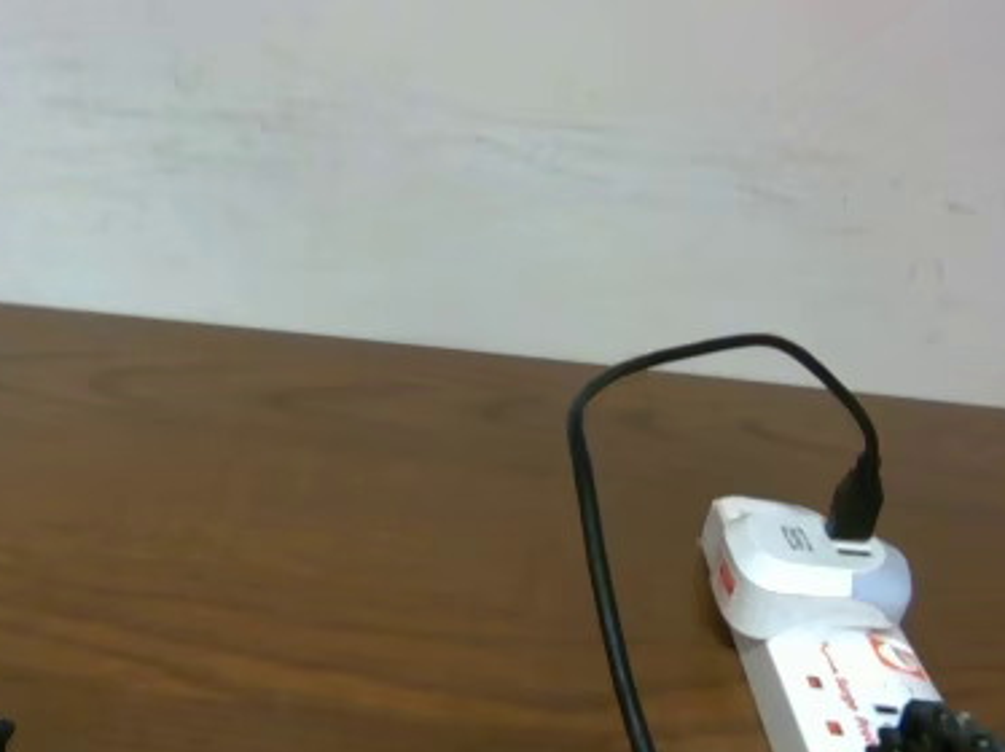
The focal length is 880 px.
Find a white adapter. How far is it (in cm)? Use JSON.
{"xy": [812, 592], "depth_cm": 32.5}
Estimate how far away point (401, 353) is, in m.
0.60
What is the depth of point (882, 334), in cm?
59.2
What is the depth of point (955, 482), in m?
0.50
